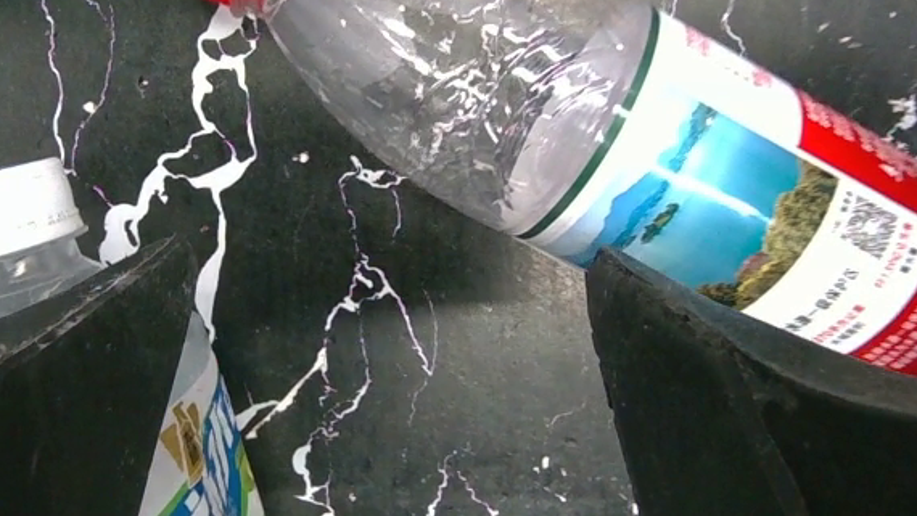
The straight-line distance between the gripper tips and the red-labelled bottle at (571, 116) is 5 cm.
